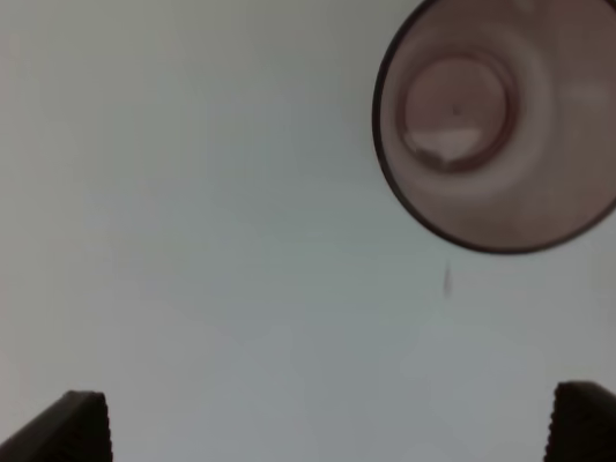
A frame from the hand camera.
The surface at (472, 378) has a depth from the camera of 29cm.
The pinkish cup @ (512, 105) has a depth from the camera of 27cm.
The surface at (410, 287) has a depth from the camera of 29cm.
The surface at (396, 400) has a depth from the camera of 30cm.
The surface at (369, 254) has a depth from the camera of 29cm.
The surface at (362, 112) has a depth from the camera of 28cm.
